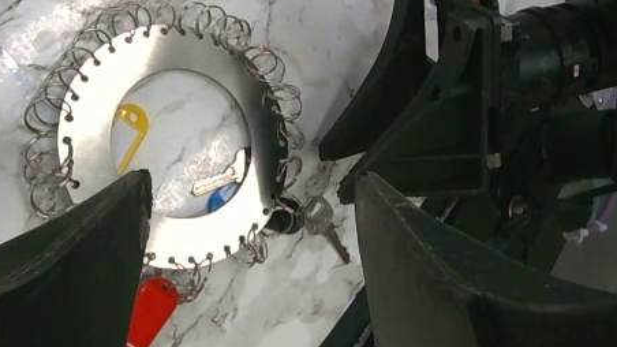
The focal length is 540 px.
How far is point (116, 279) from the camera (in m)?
0.12
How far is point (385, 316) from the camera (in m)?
0.11
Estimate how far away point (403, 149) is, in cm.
29.2
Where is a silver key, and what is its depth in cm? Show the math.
Location: (235, 171)
Edge pixels: (199, 196), (246, 161)
Apparent size = sqrt((246 - 199)^2 + (196 - 161)^2) = 59 px
Actual size: about 3.7 cm
Depth = focal length * actual size / apparent size = 540 * 3.7 / 59 = 33.9 cm
